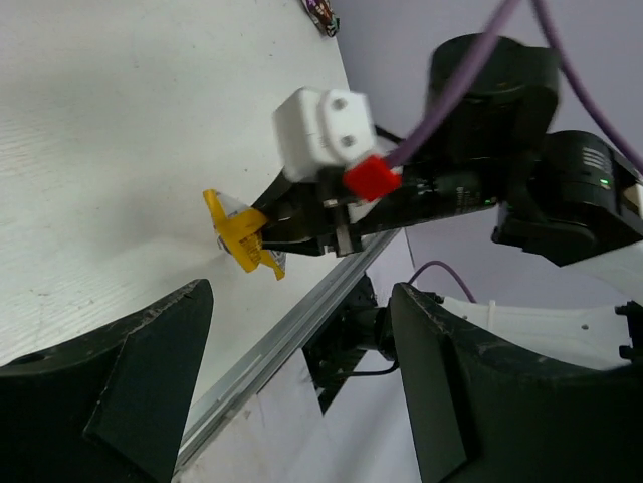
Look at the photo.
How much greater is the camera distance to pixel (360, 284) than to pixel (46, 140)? around 35.4 cm
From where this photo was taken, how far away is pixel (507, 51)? around 21.0 cm
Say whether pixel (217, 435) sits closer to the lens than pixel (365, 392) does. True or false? true
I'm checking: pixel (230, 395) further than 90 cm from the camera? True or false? false
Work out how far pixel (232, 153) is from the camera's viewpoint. around 43.1 cm
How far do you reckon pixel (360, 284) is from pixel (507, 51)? around 45.7 cm
